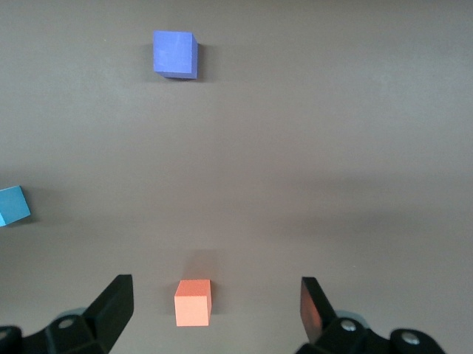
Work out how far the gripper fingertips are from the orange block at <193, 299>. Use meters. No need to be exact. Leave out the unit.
0.41
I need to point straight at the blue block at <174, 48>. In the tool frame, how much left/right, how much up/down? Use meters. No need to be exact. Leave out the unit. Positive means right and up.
(-0.08, 0.23)
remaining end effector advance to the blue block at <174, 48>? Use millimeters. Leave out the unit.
304
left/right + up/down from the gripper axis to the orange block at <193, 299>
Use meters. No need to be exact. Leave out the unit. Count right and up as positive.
(-0.07, -0.21)
